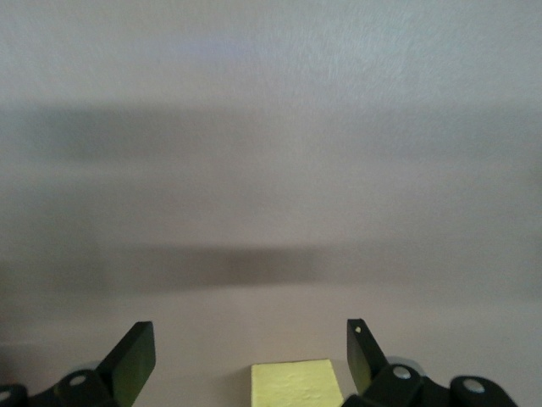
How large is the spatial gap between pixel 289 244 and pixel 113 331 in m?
0.141

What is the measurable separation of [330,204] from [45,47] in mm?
184

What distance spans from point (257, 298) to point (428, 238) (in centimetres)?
12.9

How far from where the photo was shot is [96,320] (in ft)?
0.750

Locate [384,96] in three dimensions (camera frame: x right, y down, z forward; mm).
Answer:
(67, -65, 196)

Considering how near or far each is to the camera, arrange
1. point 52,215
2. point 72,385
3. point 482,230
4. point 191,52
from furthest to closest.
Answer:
point 482,230 > point 52,215 > point 191,52 > point 72,385

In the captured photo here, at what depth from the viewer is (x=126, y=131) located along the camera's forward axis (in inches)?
7.45

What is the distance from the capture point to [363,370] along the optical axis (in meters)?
0.122

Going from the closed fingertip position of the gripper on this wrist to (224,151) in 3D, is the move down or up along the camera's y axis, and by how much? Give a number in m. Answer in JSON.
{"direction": "up", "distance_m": 0.092}

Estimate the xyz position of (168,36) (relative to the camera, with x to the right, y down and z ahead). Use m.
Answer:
(-0.057, -0.091, 0.175)

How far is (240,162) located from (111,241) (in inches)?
3.86

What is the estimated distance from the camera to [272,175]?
0.206m

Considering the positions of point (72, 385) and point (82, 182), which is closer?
point (72, 385)

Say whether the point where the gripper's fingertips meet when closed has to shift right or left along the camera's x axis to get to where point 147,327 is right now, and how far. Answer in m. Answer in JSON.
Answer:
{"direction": "left", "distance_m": 0.044}

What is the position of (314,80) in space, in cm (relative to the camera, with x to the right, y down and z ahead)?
(2.4, -7.2, 18.9)

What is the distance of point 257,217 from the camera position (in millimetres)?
214

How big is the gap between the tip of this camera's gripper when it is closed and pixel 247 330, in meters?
0.086

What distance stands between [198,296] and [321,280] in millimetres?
87

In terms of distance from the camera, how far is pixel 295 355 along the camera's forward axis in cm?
25.5

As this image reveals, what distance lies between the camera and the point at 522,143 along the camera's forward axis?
213 mm

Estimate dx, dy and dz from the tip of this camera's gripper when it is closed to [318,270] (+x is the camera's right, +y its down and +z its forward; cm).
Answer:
(4.2, -1.3, 6.7)

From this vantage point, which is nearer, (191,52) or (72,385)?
(72,385)

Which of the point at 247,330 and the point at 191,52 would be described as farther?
the point at 247,330

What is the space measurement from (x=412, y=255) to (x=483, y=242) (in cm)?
5.4

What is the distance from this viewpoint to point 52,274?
214 mm

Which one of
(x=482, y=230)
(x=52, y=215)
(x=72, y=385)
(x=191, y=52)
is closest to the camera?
(x=72, y=385)

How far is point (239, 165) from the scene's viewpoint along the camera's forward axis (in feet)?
0.662
